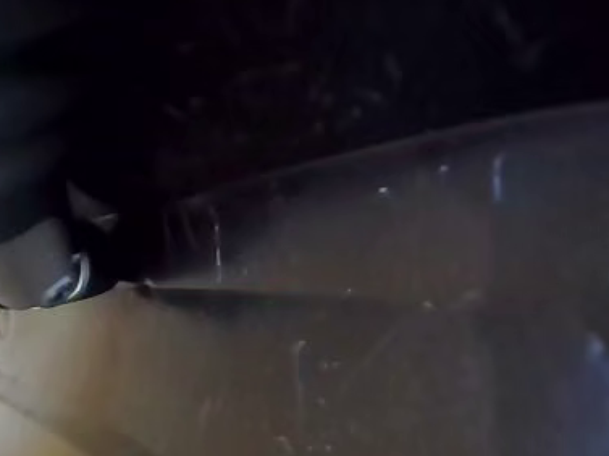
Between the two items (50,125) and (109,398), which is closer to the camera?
(50,125)

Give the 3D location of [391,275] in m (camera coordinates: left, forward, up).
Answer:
(-0.013, 0.075, -0.007)

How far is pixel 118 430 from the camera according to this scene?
0.107 m

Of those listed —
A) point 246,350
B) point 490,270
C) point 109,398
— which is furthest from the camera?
point 109,398

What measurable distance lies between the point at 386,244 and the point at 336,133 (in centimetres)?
1.9

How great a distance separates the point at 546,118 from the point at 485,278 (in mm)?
22

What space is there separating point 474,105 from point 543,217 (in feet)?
0.058

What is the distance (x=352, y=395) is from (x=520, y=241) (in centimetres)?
3.1

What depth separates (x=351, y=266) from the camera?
0.079 meters

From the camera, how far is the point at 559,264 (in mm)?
63

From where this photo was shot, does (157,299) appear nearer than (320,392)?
No

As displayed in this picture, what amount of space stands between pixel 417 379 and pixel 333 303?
0.017 metres

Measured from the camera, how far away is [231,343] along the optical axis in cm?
9.0

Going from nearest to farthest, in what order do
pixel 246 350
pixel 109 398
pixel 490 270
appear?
pixel 490 270
pixel 246 350
pixel 109 398

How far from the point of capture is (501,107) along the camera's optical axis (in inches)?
2.76

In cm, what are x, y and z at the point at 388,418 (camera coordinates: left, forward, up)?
(-1.1, 7.1, -2.6)

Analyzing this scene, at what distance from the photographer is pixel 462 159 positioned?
0.073 meters

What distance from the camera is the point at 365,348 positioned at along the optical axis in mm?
75

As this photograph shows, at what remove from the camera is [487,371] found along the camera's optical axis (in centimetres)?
6.5

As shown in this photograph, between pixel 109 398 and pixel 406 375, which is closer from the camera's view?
pixel 406 375

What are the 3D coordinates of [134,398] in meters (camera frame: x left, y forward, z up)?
(0.036, 0.105, -0.036)

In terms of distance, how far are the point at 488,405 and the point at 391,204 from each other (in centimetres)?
3.0

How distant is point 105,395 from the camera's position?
0.112 metres
